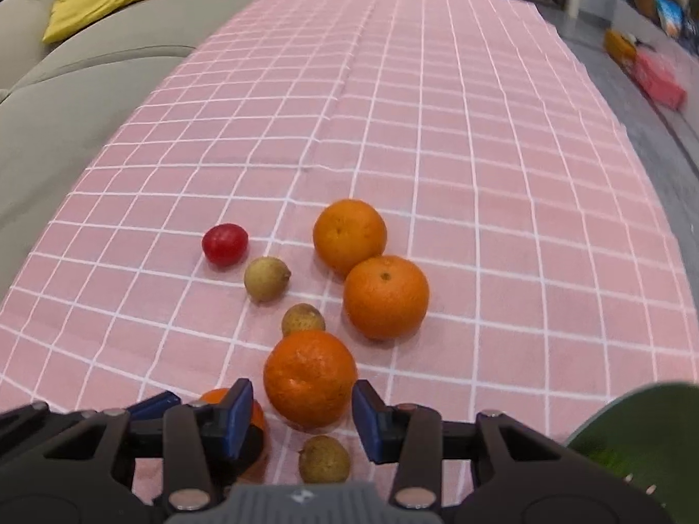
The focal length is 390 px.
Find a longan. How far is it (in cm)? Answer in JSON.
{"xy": [323, 458], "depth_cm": 16.5}
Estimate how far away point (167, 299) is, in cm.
25.0
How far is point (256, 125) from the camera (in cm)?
34.3
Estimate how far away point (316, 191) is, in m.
0.283
